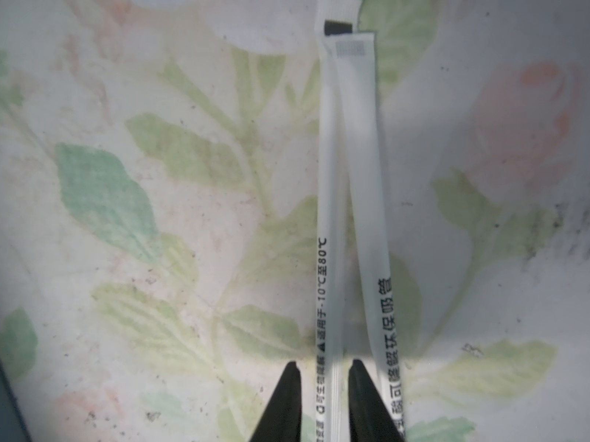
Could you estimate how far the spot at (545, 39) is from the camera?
~8.0 centimeters
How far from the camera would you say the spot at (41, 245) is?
~11.4 centimeters
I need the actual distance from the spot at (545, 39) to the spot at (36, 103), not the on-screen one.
~18.5 centimeters
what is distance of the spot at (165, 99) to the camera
~9.8 centimeters
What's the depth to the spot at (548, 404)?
~10.0 centimeters
